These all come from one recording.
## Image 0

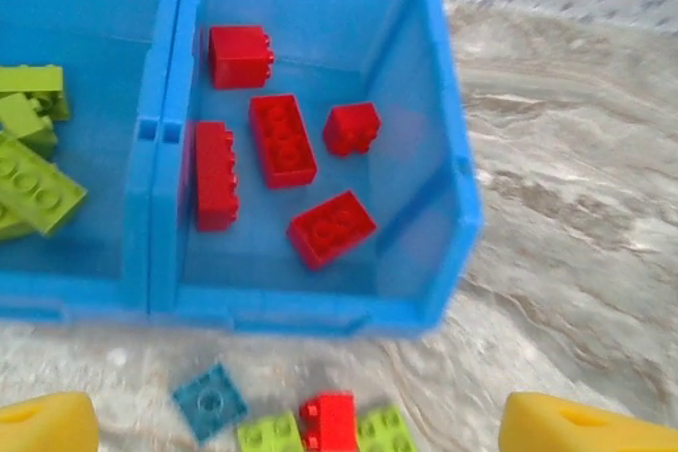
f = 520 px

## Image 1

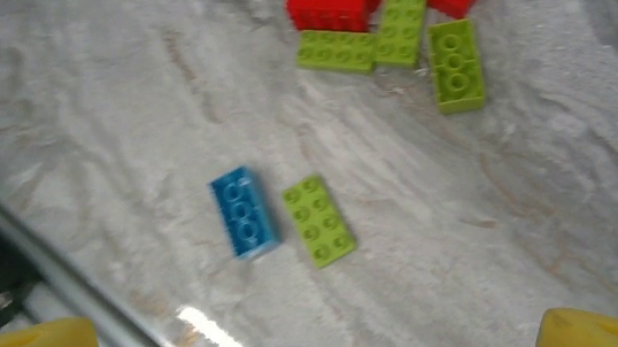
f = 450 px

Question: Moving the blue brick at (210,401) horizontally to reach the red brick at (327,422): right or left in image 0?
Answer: Right

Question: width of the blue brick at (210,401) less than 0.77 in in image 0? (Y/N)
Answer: N

